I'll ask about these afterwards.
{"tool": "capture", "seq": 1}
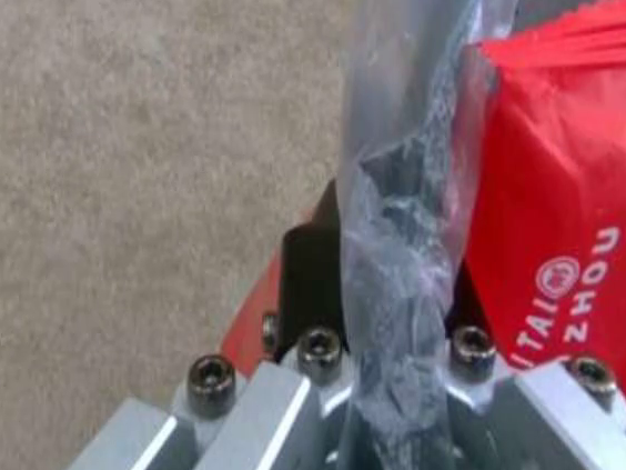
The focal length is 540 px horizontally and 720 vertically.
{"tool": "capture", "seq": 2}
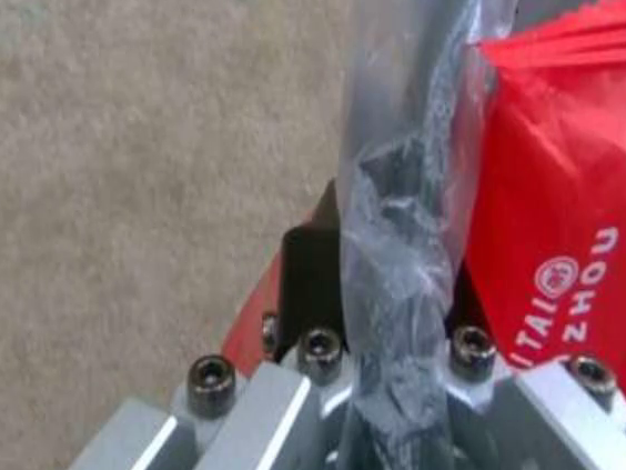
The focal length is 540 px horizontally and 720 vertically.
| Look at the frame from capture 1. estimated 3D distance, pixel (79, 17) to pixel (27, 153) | 5.8 inches |
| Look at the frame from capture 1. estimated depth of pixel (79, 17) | 22.8 inches |
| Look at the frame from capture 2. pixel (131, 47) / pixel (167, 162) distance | 4.5 inches |
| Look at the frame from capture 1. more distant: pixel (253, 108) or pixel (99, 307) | pixel (253, 108) |
